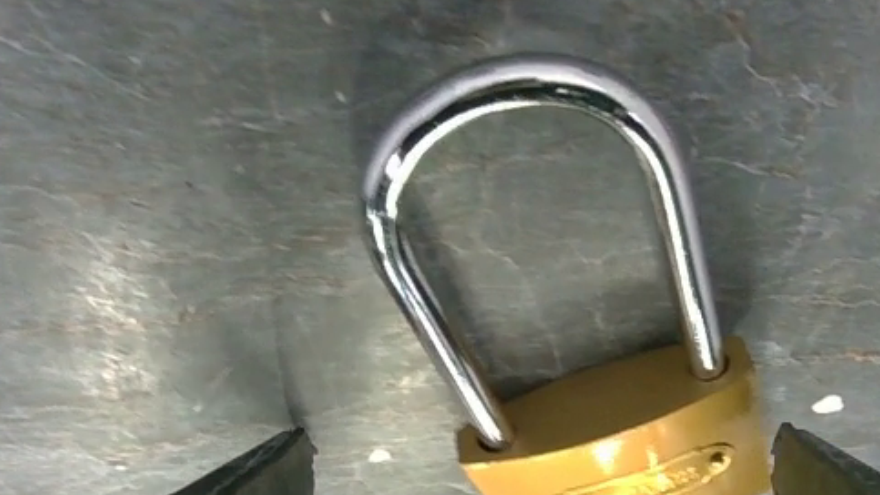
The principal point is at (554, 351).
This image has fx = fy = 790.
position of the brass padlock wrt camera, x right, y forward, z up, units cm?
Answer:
1.0, 14.5, -2.0
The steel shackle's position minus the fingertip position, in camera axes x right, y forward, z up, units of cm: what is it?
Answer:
-0.3, -5.0, 5.2
